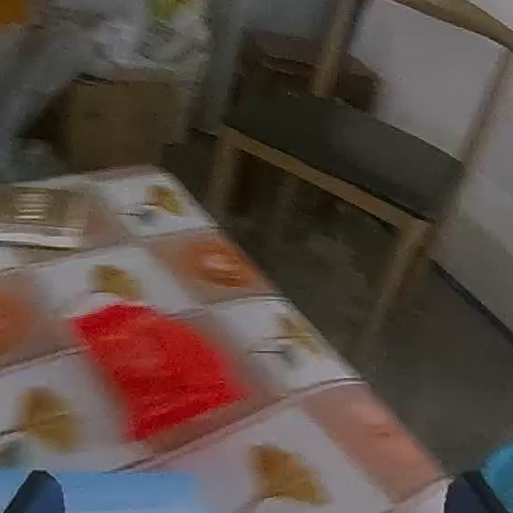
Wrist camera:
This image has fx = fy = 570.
Q1. Based on the photo, is the red wrapper at x=160, y=371 too wide to grip with fingers that open to 10cm?
A) Yes B) No
A1. B) No

Q2. which way would the red wrapper at x=160, y=371 have to go, left or right, to be in the middle of the frame horizontally?
A) right B) left
A2. A) right

